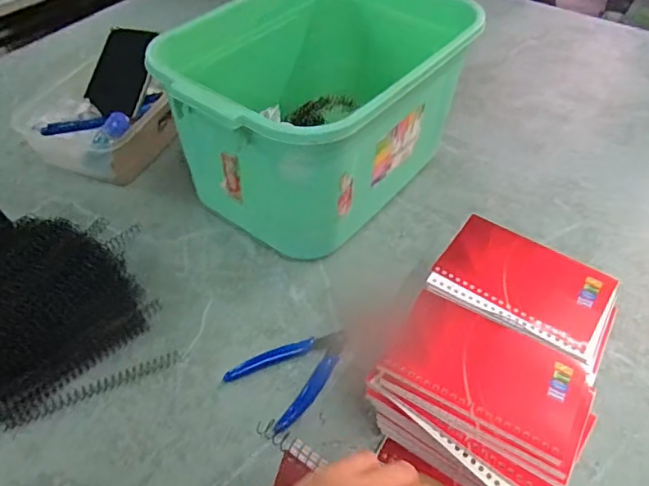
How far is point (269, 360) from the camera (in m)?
0.474
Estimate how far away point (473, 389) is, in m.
0.366
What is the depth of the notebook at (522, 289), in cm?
42.6
